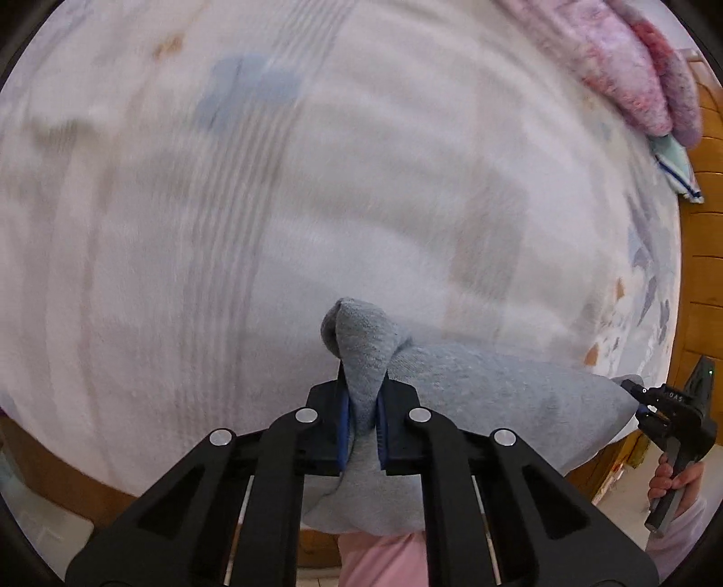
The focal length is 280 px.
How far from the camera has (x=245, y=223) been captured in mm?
205

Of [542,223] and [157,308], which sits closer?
[157,308]

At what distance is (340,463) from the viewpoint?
68 millimetres

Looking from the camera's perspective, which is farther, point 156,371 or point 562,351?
point 562,351

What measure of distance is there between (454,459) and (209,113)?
291 millimetres

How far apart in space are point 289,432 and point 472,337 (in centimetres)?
24.0

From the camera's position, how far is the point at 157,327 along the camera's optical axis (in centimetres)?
19.4

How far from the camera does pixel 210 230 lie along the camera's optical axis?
199 millimetres

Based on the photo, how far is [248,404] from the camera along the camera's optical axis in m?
0.22

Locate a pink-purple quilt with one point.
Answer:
[633, 68]

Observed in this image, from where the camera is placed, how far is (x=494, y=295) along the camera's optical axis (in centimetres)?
27.6

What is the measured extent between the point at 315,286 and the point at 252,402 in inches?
4.53

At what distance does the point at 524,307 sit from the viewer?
295 mm

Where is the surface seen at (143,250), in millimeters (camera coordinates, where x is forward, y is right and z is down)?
(186, -186, -39)

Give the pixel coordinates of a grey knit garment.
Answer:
(488, 398)

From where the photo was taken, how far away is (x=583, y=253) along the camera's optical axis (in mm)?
316

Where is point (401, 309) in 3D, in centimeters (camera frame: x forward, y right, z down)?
(23.6, 3.6, 1.1)

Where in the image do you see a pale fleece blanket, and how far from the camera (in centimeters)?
[316, 203], 21.8 centimeters

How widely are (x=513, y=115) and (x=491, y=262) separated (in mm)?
216
